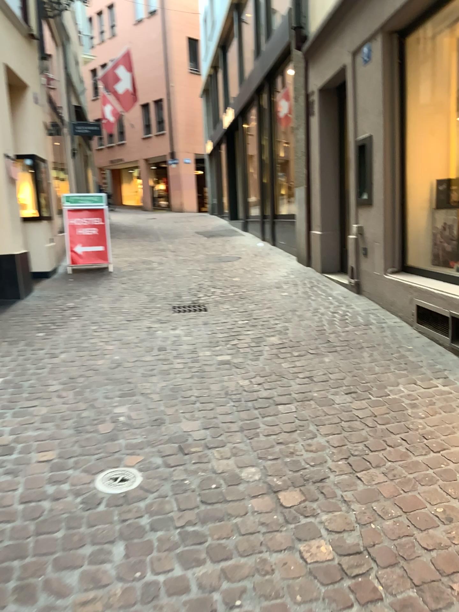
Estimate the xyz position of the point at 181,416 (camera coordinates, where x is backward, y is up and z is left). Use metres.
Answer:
(-2.91, -0.67, 0.27)

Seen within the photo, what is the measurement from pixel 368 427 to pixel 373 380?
66 centimetres

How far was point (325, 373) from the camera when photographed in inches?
136

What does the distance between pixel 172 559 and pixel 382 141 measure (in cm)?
396

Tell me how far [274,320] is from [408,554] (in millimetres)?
3016

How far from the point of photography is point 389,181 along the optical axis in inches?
182

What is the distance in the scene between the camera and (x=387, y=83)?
4.49m

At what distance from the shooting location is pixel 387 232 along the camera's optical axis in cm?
471

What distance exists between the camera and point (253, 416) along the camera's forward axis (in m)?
2.89

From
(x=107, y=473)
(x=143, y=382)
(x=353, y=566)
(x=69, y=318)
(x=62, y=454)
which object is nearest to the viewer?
(x=353, y=566)

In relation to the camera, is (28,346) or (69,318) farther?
(69,318)

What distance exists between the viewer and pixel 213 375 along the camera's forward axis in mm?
3508

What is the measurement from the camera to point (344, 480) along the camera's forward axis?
87.8 inches

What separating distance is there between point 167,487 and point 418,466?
1.12 m

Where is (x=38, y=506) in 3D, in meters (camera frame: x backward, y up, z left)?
(-2.09, -0.85, 0.78)

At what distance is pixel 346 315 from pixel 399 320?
48cm

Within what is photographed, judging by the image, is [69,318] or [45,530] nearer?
[45,530]

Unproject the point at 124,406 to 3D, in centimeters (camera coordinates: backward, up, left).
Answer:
(-305, -64, 62)

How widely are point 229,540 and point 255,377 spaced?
1598mm

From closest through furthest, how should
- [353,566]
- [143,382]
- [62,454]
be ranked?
[353,566] < [62,454] < [143,382]

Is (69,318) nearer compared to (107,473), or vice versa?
(107,473)

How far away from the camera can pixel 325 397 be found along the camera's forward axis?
10.1 feet

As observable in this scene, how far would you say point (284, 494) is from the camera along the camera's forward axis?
2160 mm
